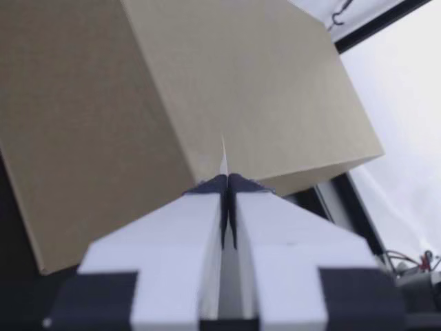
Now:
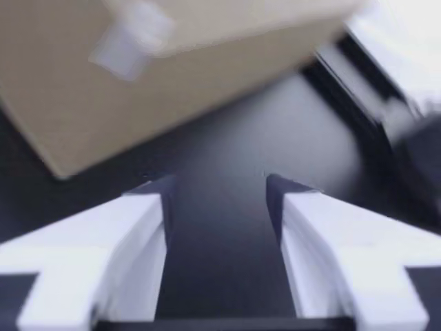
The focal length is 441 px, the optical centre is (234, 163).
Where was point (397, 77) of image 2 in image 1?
[378, 226]
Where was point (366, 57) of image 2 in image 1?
[356, 201]
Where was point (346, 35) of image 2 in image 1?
[343, 174]
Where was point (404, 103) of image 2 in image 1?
[381, 256]
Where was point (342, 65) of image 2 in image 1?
[334, 204]
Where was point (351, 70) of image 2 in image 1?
[341, 210]
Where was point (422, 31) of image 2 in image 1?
[409, 189]
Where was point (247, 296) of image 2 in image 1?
out of view
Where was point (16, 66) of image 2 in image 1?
[37, 141]
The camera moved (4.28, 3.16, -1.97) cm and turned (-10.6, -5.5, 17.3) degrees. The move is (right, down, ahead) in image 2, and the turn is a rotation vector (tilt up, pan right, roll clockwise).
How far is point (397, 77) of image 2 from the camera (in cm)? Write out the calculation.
In image 1: (378, 226)
Lens distortion: small
Corrected for the turn = (378, 226) rotated by (10.6, 5.5, -17.3) degrees = (426, 92)
Shift in x = 426 − 397 = 29 px
Pixels from centre = 426 − 234 = 192 px
Depth = (focal length × move right − pixels from centre × move ahead) ÷ shift = (441 × 4.28 − 192 × (-1.97)) ÷ 29 = (1887.48 − (-378.24)) ÷ 29 = 2265.72 ÷ 29 = 78.1 cm
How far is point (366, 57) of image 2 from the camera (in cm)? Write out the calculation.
In image 1: (356, 201)
Lens distortion: small
Corrected for the turn = (356, 201) rotated by (10.6, 5.5, -17.3) degrees = (397, 74)
Shift in x = 397 − 366 = 31 px
Pixels from centre = 397 − 234 = 163 px
Depth = (focal length × move right − pixels from centre × move ahead) ÷ shift = (441 × 4.28 − 163 × (-1.97)) ÷ 31 = (1887.48 − (-321.11)) ÷ 31 = 2208.59 ÷ 31 = 71.2 cm
